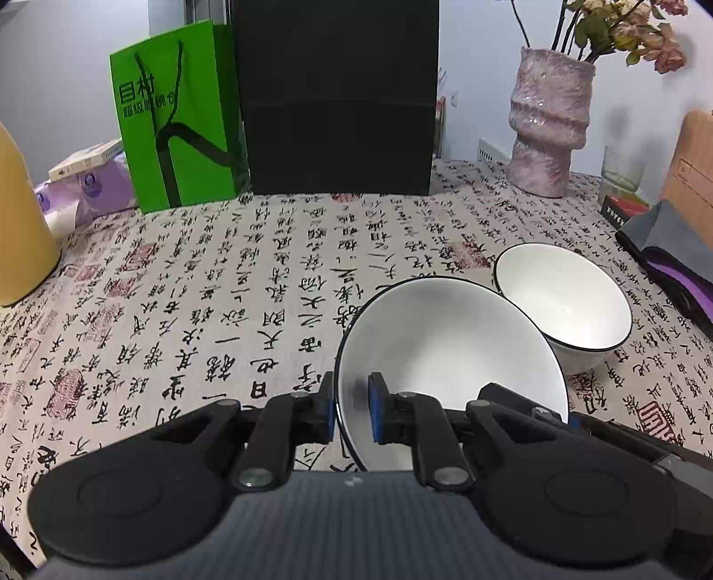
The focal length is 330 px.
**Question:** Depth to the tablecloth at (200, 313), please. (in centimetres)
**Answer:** Approximately 28.3 cm

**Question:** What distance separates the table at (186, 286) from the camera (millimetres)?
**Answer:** Approximately 312 mm

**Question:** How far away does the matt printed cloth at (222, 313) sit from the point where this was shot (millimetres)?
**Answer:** Approximately 283 mm

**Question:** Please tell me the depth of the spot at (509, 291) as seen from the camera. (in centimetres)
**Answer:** Approximately 25.0 cm

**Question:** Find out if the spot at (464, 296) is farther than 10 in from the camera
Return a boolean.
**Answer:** False

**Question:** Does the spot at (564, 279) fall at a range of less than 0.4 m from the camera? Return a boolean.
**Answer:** True

